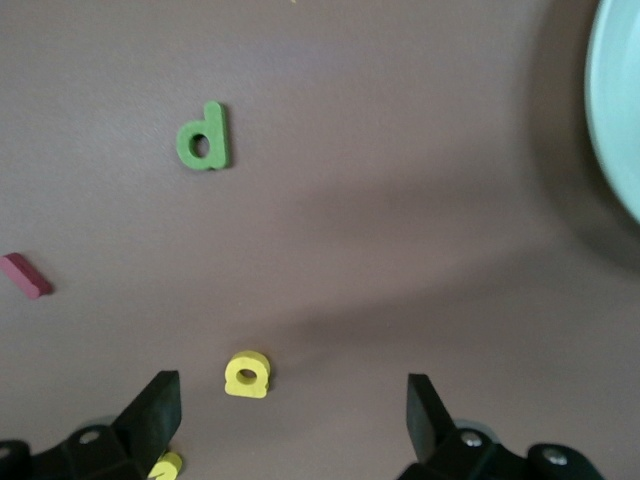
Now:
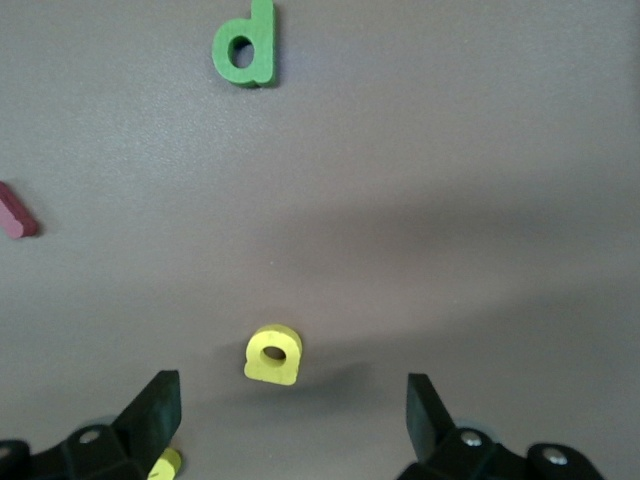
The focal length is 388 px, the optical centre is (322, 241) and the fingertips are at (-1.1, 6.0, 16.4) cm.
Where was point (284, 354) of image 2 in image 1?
[255, 374]
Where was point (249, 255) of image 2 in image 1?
[221, 299]
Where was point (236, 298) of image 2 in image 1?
[214, 332]
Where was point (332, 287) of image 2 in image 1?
[290, 320]
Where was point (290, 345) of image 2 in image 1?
[259, 367]
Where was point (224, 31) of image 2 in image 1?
[184, 131]
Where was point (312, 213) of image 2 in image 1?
[268, 263]
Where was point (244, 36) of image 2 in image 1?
[201, 133]
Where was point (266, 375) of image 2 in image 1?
[242, 391]
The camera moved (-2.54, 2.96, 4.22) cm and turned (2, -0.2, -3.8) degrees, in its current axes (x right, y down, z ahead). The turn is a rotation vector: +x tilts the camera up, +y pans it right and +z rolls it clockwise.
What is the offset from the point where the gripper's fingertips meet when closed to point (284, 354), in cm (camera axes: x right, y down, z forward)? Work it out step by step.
In image 1: (255, 374)
Lens distortion: small
With the camera's turn undone = (255, 374) rotated by (-2, 0.2, 3.8) degrees = (246, 384)
Disparity in x = 246 - 284 = -38 px
Pixels from centre = 246 - 322 = -76 px
Depth = (focal length * move right - pixels from centre * move ahead) / disparity = (388 * (-2.54) - (-76) * 4.22) / (-38) = (-985.52 - (-320.72)) / (-38) = -664.8 / (-38) = 17.5 cm
Right of the camera = (x - centre x) * depth / focal length = (284 - 322) * 17.5 / 388 = -1.7 cm
Down from the camera = (y - centre y) * depth / focal length = (354 - 241) * 17.5 / 388 = 5.1 cm
From the fingertips = (right, down, depth) - fingertips = (-1.7, 5.1, 17.5) - (-1.1, 6.0, 16.4) = (-0.6, -0.9, 1.1) cm
Between the fingers? maybe
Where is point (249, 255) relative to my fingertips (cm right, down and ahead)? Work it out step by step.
In image 1: (221, 299)
Lens distortion: small
With the camera's turn undone = (221, 299) rotated by (-2, 0.2, 3.8) degrees = (218, 306)
Disparity in y = 306 - 255 = 51 px
Pixels from centre = 306 - 241 = 65 px
Depth = (focal length * move down - pixels from centre * move ahead) / disparity = (388 * 2.96 - 65 * 4.22) / 51 = (1148.48 - 274.3) / 51 = 874.18 / 51 = 17.1 cm
Right of the camera = (x - centre x) * depth / focal length = (249 - 322) * 17.1 / 388 = -3.2 cm
Down from the camera = (y - centre y) * depth / focal length = (255 - 241) * 17.1 / 388 = 0.6 cm
From the fingertips = (right, down, depth) - fingertips = (-3.2, 0.6, 17.1) - (-1.1, 6.0, 16.4) = (-2.1, -5.4, 0.7) cm
Between the fingers? no
